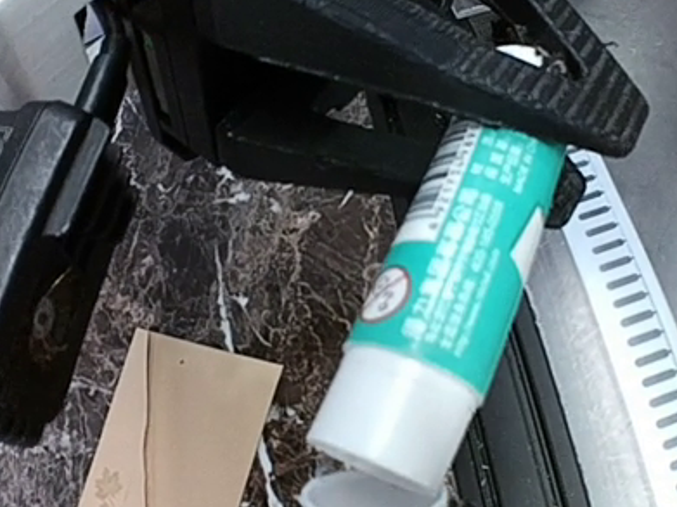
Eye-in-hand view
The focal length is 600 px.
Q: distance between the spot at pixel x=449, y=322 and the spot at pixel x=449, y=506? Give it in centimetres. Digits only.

3.1

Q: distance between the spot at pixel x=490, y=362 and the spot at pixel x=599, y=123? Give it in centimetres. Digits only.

4.4

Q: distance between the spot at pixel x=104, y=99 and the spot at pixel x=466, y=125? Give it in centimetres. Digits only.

6.5

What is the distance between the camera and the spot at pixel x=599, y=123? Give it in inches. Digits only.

3.6

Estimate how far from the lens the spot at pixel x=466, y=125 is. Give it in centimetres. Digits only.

9.9

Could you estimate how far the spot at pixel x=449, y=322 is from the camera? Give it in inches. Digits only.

3.3

